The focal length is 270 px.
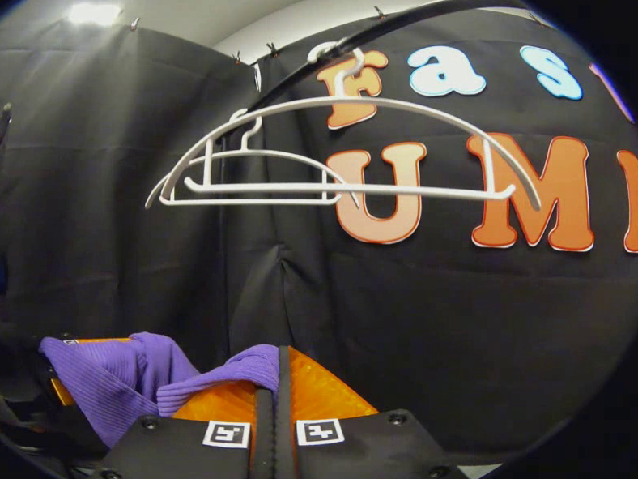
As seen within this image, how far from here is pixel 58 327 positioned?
0.41 metres

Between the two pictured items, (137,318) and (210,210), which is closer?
(137,318)

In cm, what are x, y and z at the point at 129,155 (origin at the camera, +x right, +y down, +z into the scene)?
(-60.1, -31.9, 63.4)

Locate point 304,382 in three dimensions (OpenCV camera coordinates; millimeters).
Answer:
(-4, 71, 99)

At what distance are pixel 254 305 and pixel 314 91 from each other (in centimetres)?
98.6

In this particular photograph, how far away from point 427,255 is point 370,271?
0.20m

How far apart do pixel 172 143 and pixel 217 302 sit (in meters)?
0.70

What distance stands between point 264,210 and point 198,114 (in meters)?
0.52

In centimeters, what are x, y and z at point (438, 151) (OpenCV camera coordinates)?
(35.2, -27.7, 64.8)

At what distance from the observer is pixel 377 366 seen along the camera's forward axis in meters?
0.79

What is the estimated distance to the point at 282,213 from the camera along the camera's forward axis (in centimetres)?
100.0

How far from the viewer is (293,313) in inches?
39.01

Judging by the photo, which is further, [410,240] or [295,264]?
[295,264]

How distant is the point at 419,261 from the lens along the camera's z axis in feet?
2.34

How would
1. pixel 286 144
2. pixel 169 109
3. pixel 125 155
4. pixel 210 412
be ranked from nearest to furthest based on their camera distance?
pixel 210 412 < pixel 125 155 < pixel 169 109 < pixel 286 144

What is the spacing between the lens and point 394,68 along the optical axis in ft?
2.25

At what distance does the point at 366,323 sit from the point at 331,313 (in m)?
0.16

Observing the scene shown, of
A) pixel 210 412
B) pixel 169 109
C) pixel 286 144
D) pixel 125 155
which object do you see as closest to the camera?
pixel 210 412

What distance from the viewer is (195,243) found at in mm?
844

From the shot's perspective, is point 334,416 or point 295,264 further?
point 295,264

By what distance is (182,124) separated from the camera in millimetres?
788

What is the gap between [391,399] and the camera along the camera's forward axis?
0.74m

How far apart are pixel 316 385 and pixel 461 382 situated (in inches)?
31.40
